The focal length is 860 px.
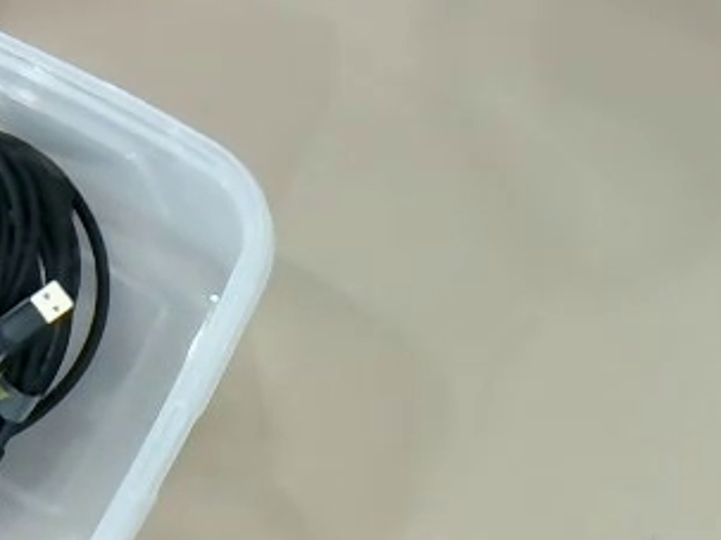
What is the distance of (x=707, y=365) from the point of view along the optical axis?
0.407 m

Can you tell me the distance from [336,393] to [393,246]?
0.249ft

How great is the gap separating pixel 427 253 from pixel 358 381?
7.0 cm

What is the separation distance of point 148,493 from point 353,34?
26.4cm

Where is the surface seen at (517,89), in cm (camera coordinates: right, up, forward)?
(8.1, 9.5, 43.9)

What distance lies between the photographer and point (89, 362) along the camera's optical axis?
1.217ft

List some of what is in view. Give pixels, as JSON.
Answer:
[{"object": "clear plastic bin", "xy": [196, 300]}]

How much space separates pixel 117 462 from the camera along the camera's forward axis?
0.381 meters

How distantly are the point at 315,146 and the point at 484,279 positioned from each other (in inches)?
4.16

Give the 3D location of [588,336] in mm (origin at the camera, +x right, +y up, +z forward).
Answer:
(110, -31, 408)

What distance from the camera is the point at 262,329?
40.4 cm

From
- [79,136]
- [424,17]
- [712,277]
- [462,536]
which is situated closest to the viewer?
[79,136]

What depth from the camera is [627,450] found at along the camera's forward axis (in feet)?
1.296

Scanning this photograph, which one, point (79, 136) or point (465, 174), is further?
point (465, 174)

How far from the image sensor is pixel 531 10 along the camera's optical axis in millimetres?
451

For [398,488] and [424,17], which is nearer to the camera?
[398,488]

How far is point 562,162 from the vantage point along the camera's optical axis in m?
0.430

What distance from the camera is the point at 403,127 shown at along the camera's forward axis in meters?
0.431
